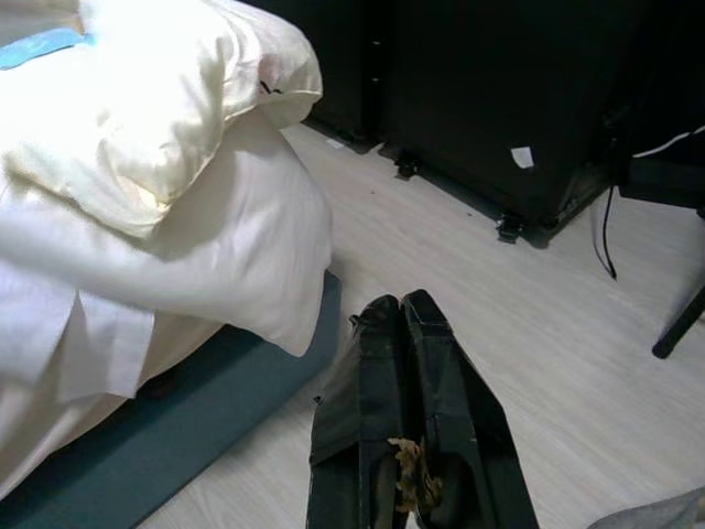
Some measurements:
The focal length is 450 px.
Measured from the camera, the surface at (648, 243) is 92.8 centimeters away.
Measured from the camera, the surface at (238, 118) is 33.3 centimeters away.
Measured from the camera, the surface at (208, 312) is 32.6 centimeters away.
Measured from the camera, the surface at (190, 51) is 29.5 centimeters away.
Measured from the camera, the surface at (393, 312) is 9.1 centimeters away.
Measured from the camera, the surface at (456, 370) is 7.4 centimeters away.
